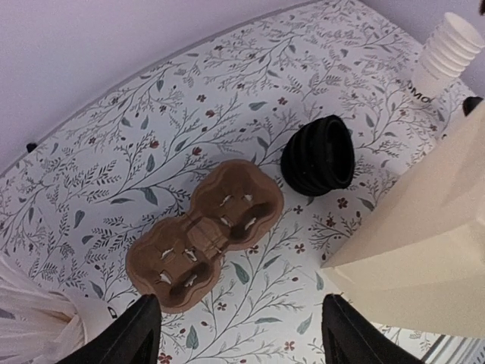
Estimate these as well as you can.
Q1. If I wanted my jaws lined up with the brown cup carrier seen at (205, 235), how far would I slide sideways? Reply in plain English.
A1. The arm's lateral step to align the jaws with the brown cup carrier seen at (205, 235) is 0.042 m left.

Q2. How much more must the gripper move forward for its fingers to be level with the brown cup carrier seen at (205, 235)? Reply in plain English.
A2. Depth-wise, along the approach, the brown cup carrier seen at (205, 235) lies in front of the fingers by 0.179 m.

